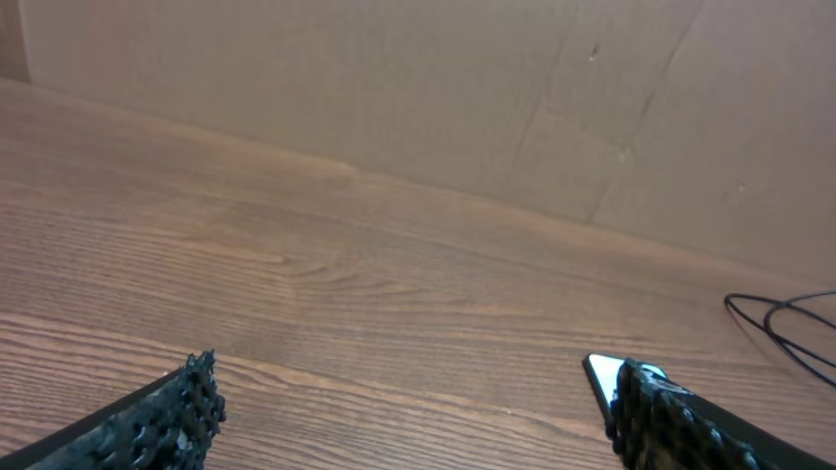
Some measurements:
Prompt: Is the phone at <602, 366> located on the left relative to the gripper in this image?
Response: Nope

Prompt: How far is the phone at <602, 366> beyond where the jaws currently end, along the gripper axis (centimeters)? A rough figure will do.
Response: Approx. 21 centimetres

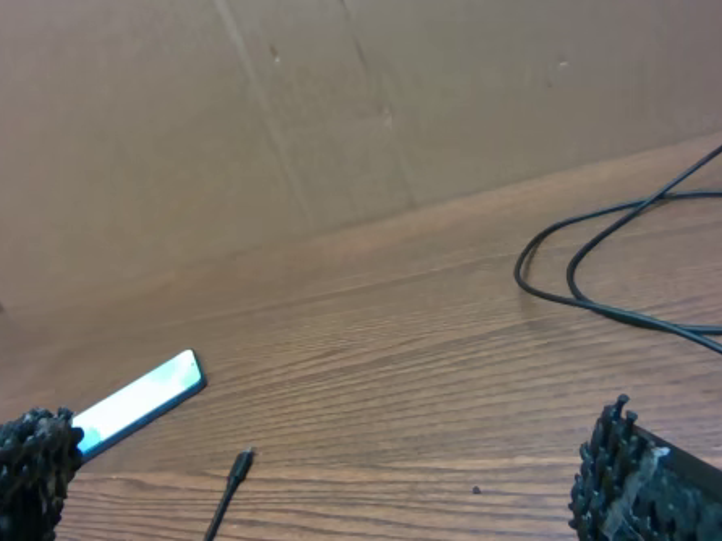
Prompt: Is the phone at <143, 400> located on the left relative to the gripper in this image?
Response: Yep

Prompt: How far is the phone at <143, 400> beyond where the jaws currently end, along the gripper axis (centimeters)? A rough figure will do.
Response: Approx. 31 centimetres

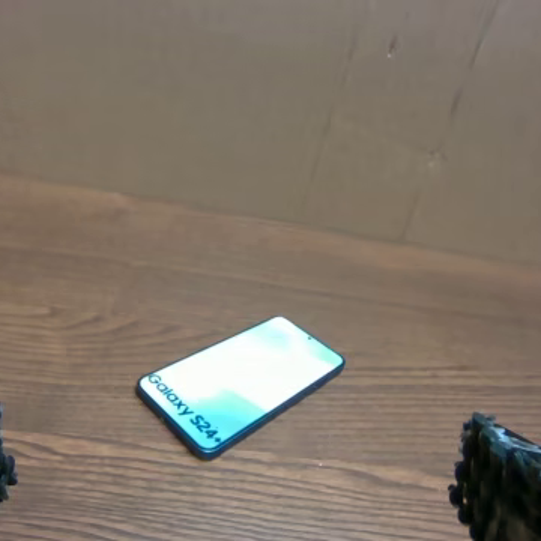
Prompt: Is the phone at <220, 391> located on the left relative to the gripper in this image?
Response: Yep

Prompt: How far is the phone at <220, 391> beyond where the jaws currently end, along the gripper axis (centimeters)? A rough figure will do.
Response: Approx. 19 centimetres

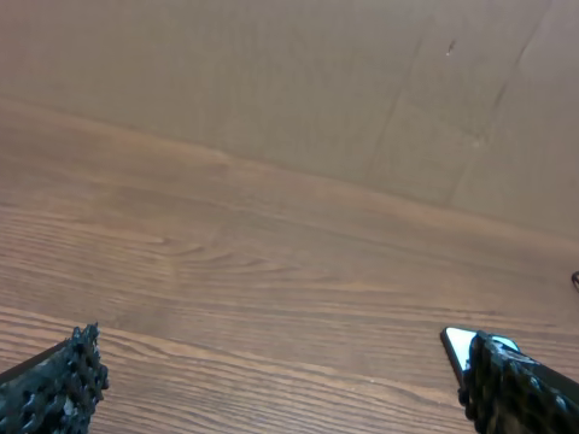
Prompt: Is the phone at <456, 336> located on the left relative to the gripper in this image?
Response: Nope

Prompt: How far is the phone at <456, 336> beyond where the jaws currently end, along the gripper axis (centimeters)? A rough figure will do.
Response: Approx. 21 centimetres

